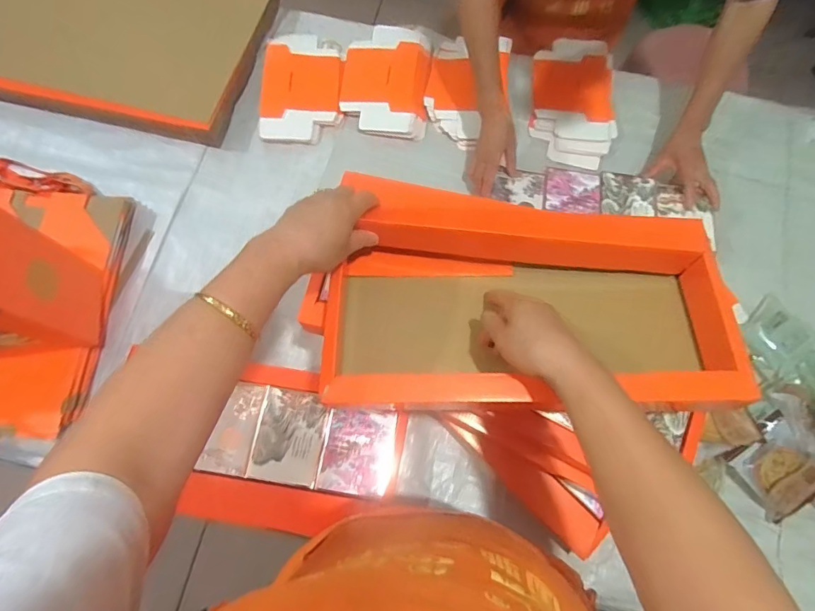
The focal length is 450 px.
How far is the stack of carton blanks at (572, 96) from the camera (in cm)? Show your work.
Opposite edges: (574, 39), (574, 167)
Physical span ≈ 24.9 cm
Span in pixels = 167 - 39 = 128 px
Distance from the camera = focal length · physical span / span in pixels = 450 · 24.9 / 128 = 87.5 cm
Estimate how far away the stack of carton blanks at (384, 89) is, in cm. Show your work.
Opposite edges: (384, 26), (384, 135)
Physical span ≈ 21.3 cm
Span in pixels = 135 - 26 = 109 px
Distance from the camera = focal length · physical span / span in pixels = 450 · 21.3 / 109 = 87.9 cm
